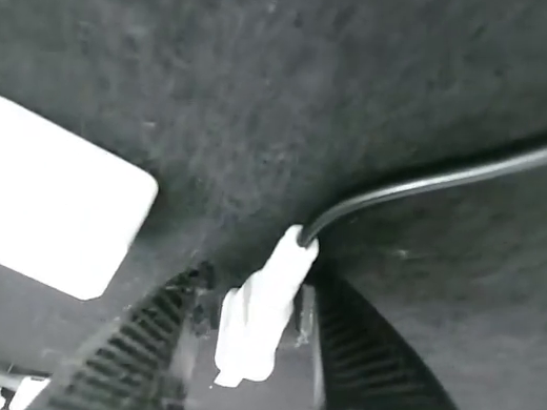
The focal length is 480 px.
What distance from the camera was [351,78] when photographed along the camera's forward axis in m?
0.069

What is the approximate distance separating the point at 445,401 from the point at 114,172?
0.076 metres

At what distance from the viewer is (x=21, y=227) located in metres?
0.100

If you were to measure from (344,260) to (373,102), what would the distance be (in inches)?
1.79

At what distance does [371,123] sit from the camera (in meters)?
0.075

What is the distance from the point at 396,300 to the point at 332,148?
51 mm

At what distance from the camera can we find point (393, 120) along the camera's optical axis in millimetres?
74

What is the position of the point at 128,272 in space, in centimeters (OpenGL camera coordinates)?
(-4.2, -2.0, -13.7)

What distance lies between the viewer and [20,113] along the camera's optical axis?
0.301 feet

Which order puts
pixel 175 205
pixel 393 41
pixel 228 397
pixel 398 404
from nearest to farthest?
pixel 393 41, pixel 398 404, pixel 175 205, pixel 228 397

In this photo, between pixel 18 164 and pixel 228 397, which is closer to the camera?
pixel 18 164

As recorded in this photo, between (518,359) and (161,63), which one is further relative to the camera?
(518,359)

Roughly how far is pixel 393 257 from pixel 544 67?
50 millimetres

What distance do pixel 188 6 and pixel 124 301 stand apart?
11.2 centimetres

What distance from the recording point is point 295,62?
69mm

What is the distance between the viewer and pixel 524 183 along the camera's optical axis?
0.078 metres

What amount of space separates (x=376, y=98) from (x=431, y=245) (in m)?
0.038

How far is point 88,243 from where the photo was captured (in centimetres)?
10.3

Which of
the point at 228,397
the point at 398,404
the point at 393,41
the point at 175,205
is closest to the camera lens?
the point at 393,41

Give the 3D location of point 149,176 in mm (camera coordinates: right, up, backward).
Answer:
(-26, 6, -98)

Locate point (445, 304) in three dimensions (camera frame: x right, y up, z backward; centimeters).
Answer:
(3.9, -2.3, -11.1)

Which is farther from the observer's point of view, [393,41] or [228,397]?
[228,397]

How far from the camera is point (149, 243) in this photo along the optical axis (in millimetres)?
120
